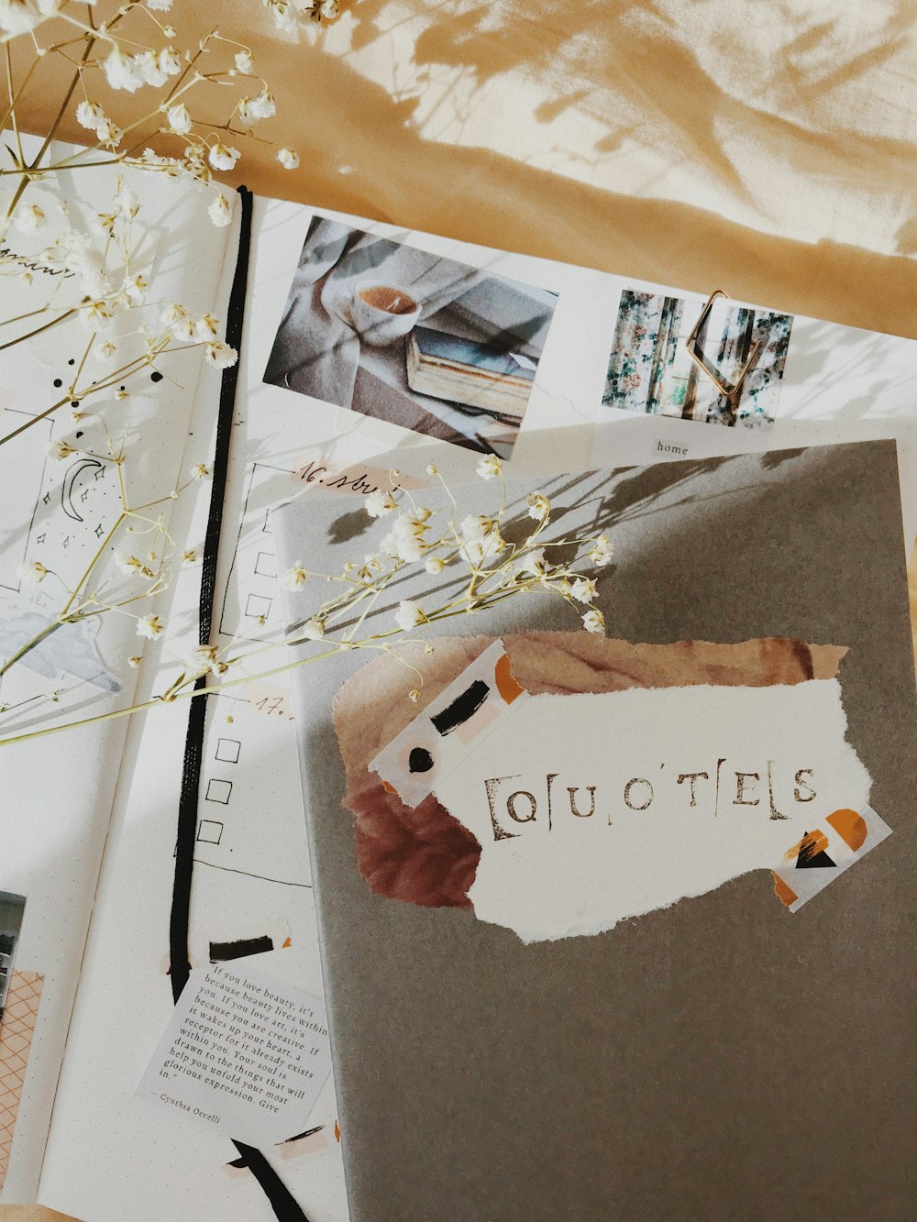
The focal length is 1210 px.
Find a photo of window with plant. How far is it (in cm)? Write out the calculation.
Position in the image: (679, 377)
Edges: (613, 352), (781, 369)
Size in pixels = sqrt((781 - 613)**2 + (369 - 352)**2) = 169 px
True size ~ 3.6 cm
Distance from the camera = focal length * true size / size in pixels = 1210 * 3.6 / 169 = 25.8 cm
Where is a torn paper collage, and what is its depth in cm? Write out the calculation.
Position in the image: (614, 775)
Edges: (350, 789), (864, 770)
Size in pixels = sqrt((864 - 350)**2 + (789 - 770)**2) = 514 px
True size ~ 10.3 cm
Distance from the camera = focal length * true size / size in pixels = 1210 * 10.3 / 514 = 24.2 cm
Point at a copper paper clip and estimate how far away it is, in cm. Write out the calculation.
Position in the image: (701, 357)
Edges: (707, 298), (735, 397)
Size in pixels = sqrt((735 - 707)**2 + (397 - 298)**2) = 103 px
True size ~ 2.2 cm
Distance from the camera = focal length * true size / size in pixels = 1210 * 2.2 / 103 = 25.8 cm
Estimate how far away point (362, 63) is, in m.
0.256
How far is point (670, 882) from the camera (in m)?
0.243
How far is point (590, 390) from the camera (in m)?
0.257
